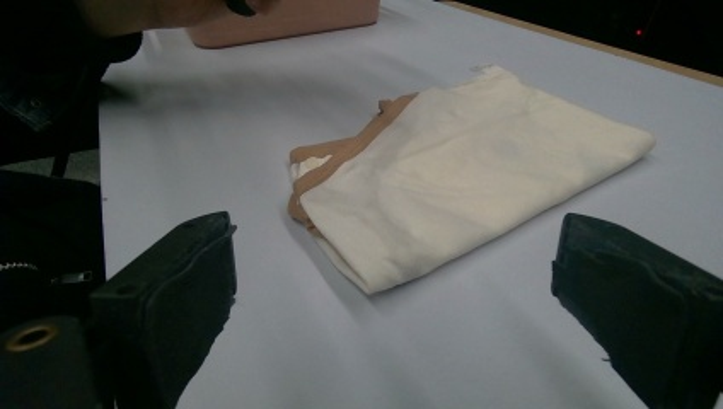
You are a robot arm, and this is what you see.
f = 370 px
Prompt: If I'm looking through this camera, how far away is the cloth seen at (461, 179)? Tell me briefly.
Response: Approximately 21.7 cm.

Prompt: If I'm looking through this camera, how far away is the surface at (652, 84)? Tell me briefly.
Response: Approximately 34.8 cm.

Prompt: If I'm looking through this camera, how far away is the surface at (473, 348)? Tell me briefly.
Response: Approximately 14.6 cm.

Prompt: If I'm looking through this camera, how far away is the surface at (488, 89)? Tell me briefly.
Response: Approximately 30.3 cm.

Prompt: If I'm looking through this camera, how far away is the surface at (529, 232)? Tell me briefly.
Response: Approximately 19.3 cm.

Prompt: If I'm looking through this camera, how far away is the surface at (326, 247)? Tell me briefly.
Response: Approximately 18.5 cm.

